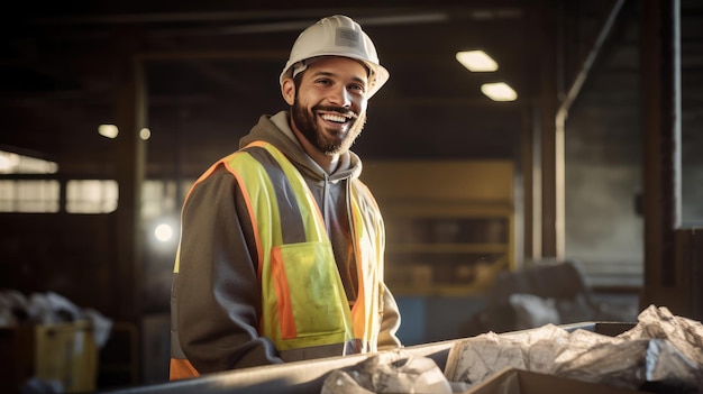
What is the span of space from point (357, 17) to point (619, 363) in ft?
27.5

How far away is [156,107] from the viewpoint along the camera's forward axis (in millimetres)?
16234

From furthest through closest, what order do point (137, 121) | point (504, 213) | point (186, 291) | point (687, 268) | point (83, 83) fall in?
point (504, 213) → point (83, 83) → point (137, 121) → point (687, 268) → point (186, 291)

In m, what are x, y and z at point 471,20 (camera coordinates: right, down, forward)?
(1.52, -2.25, 9.98)

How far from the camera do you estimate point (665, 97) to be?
13.7 feet

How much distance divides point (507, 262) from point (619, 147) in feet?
12.9

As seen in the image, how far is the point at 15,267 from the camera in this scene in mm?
16406

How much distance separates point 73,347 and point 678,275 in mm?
6710

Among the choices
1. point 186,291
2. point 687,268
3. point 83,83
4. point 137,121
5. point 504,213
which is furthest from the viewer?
point 504,213

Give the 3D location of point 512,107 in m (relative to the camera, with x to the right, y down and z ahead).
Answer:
(2.33, -1.30, 11.34)

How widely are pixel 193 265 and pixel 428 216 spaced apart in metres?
13.8

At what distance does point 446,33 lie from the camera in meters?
9.98

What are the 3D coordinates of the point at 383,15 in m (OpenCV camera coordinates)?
(0.37, -2.09, 9.02)

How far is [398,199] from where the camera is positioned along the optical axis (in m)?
16.0

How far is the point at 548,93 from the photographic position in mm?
9625

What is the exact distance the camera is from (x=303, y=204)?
241 centimetres

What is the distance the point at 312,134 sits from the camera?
104 inches

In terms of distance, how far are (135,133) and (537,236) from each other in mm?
5730

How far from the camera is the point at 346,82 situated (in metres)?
2.68

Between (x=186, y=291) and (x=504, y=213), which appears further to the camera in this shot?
(x=504, y=213)

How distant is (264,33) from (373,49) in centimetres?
765

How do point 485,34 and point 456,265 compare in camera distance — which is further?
point 456,265

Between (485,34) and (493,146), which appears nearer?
(485,34)
